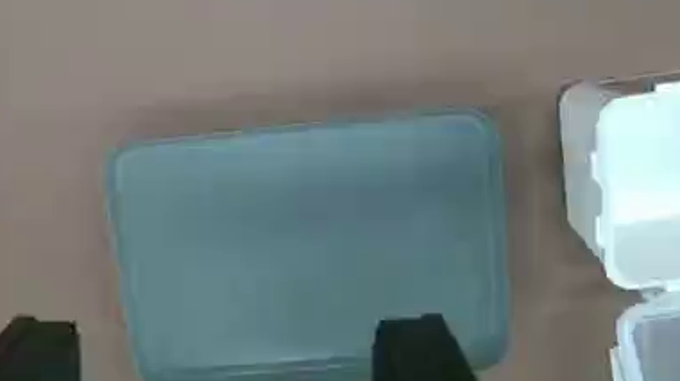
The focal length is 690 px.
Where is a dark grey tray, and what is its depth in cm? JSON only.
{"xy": [306, 240], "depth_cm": 62.6}
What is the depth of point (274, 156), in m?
0.61
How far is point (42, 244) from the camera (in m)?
0.65
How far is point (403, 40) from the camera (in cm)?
59.6
